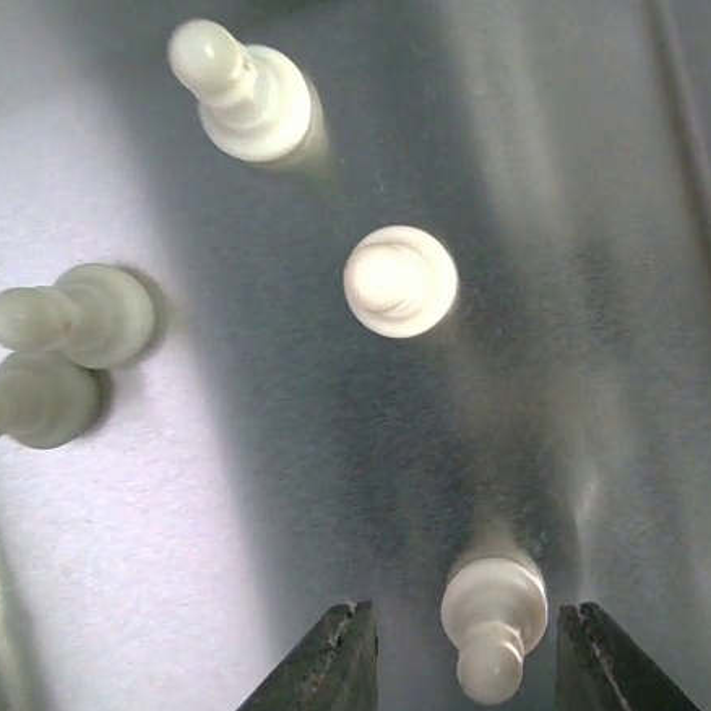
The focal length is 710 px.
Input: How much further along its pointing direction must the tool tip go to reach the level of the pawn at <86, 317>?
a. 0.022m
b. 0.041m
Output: a
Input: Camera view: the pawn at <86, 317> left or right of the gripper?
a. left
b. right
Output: a
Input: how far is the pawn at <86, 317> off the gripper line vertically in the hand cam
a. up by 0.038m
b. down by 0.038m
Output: a
